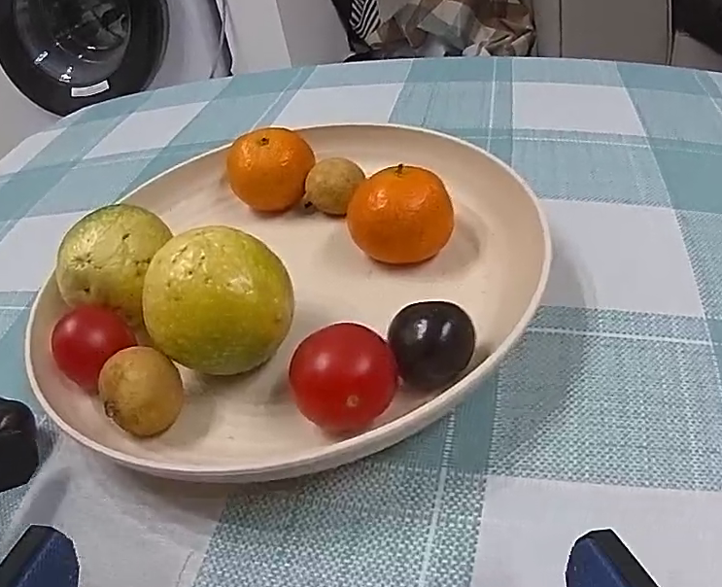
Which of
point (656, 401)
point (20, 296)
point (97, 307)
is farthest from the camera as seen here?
point (20, 296)

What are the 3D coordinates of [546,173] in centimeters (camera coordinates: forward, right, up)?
(27.8, 9.0, 6.0)

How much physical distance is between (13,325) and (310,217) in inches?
6.01

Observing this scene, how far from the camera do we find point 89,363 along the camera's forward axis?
0.607 feet

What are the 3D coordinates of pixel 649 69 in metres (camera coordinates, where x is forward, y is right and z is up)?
(0.376, 0.208, 0.167)

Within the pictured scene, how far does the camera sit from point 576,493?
150 millimetres

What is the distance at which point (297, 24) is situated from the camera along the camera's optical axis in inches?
47.21

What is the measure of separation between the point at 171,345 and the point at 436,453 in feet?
0.282

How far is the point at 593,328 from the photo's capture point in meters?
0.196

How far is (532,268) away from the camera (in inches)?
7.53

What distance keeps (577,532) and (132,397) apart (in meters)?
0.133

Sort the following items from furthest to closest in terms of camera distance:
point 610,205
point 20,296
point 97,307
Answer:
point 20,296
point 610,205
point 97,307

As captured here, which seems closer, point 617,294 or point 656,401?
point 656,401

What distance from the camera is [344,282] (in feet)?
0.750

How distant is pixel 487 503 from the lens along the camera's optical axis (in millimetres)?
153

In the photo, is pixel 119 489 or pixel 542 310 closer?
pixel 119 489

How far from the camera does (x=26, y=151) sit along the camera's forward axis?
0.451 m

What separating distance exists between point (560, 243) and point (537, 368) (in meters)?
0.070

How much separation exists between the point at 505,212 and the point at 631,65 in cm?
25.4

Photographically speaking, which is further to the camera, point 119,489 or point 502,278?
point 502,278

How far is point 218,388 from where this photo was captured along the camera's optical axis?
0.642 feet

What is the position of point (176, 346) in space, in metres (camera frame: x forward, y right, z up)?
(0.175, -0.056, -0.015)

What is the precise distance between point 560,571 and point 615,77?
1.130 feet
